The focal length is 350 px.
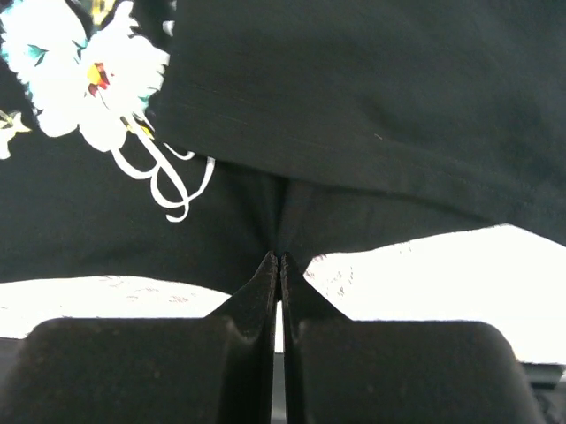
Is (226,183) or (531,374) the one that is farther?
(531,374)

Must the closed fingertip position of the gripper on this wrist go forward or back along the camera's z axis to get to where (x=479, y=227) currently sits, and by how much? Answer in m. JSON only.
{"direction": "forward", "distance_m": 0.021}

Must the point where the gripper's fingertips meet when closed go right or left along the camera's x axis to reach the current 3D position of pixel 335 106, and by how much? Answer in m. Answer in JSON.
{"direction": "right", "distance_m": 0.023}

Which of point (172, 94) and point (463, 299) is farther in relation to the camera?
point (463, 299)

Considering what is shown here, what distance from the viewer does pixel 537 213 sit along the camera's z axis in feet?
0.536

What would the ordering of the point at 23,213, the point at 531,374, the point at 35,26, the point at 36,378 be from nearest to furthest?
the point at 36,378 → the point at 35,26 → the point at 23,213 → the point at 531,374

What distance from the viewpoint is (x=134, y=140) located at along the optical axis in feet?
0.504

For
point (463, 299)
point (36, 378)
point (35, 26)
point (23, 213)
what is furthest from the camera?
point (463, 299)

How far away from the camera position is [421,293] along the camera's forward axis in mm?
195

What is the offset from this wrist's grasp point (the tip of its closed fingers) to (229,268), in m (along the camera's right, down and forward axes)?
(-0.026, 0.007, 0.025)

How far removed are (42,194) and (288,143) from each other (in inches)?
4.61

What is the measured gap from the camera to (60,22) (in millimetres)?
134

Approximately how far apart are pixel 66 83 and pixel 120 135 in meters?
0.028

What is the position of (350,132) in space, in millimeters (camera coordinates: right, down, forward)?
(29, -36, 149)

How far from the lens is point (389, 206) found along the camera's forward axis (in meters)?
0.164

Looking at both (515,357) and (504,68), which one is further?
(504,68)

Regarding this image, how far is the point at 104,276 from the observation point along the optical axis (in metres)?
0.177

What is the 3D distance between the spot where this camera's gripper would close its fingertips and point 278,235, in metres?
0.021

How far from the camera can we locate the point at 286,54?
5.39 inches

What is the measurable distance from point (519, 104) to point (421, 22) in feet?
0.183

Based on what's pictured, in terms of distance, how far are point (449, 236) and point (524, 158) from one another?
0.049 meters

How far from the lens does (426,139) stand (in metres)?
0.152

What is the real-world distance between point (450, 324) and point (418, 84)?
0.133 meters

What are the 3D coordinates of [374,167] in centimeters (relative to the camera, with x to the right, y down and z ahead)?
(4.0, -2.2, 15.4)

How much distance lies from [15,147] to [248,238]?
0.366 feet

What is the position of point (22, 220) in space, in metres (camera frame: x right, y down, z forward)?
(-0.125, 0.002, 0.164)

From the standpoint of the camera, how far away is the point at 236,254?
0.171m
